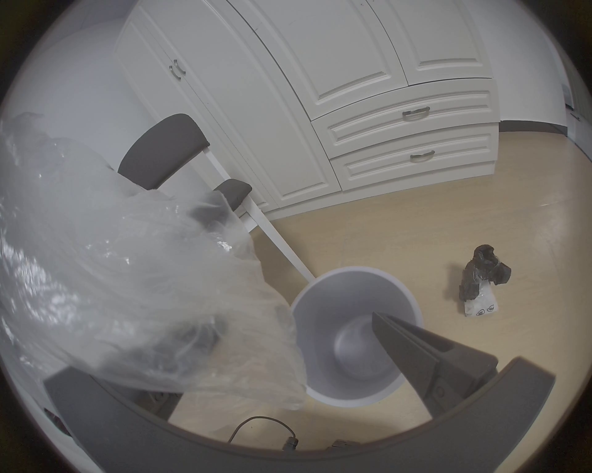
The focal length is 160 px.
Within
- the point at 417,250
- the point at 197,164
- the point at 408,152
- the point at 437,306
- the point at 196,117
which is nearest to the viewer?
the point at 437,306

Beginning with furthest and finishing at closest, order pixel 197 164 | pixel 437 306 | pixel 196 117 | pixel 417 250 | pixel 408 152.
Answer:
pixel 197 164 → pixel 196 117 → pixel 408 152 → pixel 417 250 → pixel 437 306

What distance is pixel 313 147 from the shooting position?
0.648 m

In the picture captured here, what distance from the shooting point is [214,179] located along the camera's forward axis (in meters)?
0.929

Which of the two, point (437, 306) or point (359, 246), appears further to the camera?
point (359, 246)

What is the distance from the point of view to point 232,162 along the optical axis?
805mm

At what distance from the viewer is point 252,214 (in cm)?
34.4

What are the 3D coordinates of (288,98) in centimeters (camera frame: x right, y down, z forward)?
(-3.2, -54.2, 50.5)

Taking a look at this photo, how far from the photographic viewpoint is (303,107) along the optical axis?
52.6cm

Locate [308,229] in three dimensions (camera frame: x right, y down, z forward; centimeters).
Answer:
(6.3, -3.7, 84.1)

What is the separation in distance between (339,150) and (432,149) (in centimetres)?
40.0

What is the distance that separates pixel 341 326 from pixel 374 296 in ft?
0.549

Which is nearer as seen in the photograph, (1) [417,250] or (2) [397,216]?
(1) [417,250]

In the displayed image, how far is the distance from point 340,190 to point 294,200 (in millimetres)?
266

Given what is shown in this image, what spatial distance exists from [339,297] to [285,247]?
0.599 feet

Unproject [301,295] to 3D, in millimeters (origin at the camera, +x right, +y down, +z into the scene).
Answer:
(9, 115, 301)

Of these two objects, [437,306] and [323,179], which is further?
[323,179]

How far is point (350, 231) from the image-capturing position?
26.97 inches

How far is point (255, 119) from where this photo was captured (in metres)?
0.597

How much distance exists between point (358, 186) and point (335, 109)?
1.211ft

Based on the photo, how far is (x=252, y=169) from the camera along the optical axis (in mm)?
810

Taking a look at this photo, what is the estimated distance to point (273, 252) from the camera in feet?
2.802

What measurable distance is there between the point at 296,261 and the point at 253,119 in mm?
637
